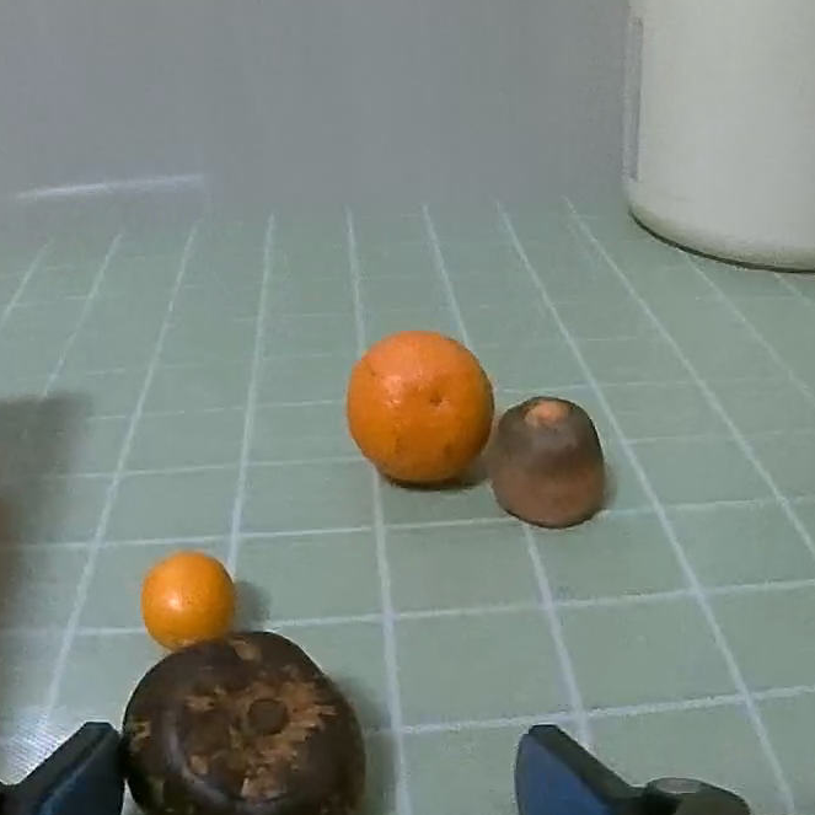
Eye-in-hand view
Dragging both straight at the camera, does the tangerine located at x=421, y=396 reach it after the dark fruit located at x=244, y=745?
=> Yes.
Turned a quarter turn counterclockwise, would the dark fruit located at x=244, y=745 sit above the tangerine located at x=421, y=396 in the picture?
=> No.
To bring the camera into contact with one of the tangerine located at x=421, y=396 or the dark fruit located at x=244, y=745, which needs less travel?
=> The dark fruit.
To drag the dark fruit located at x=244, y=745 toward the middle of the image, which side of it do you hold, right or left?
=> Right.
